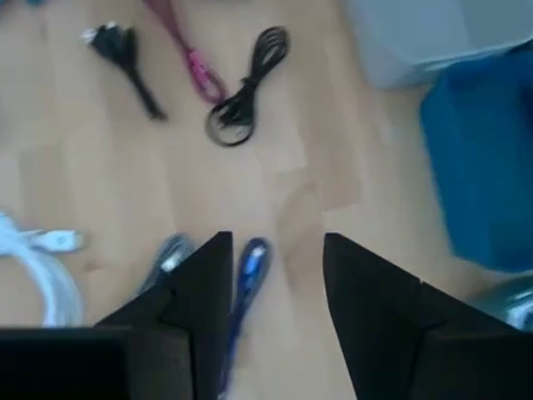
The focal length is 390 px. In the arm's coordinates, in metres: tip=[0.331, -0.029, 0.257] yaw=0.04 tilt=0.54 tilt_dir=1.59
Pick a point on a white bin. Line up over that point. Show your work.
White bin: pixel (436, 17)
Going straight down, the gripper lands at: (251, 251)
Error right in the picture ≈ 0.199 m
Error up in the picture ≈ 0.249 m
Picture right, in the arm's axes = (cos(yaw), sin(yaw)) = (cos(0.04), sin(0.04)) = (0.999, 0.040)
Picture up, in the arm's axes = (-sin(yaw), cos(yaw)) = (-0.040, 0.999)
Move = error right × picture right + error up × picture up = 0.199 × (0.999, 0.040) + 0.249 × (-0.040, 0.999) = (0.189, 0.257) m
Target = tip + move = (0.331, -0.029) + (0.189, 0.257) = (0.520, 0.228) m
Distance to move = √(0.189² + 0.257²) = 0.319 m
Lined up already (within 0.02 m)? 0.319 ≥ 0.02, so no
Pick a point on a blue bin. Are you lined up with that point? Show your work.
Blue bin: pixel (527, 179)
Going straight down, the gripper lands at: (251, 251)
Error right in the picture ≈ 0.280 m
Error up in the picture ≈ 0.074 m
Picture right, in the arm's axes = (cos(yaw), sin(yaw)) = (cos(0.04), sin(0.04)) = (0.999, 0.040)
Picture up, in the arm's axes = (-sin(yaw), cos(yaw)) = (-0.040, 0.999)
Move = error right × picture right + error up × picture up = 0.280 × (0.999, 0.040) + 0.074 × (-0.040, 0.999) = (0.277, 0.085) m
Target = tip + move = (0.331, -0.029) + (0.277, 0.085) = (0.608, 0.056) m
Distance to move = √(0.277² + 0.085²) = 0.290 m
Lined up (within 0.02 m)? 0.290 ≥ 0.02, so no
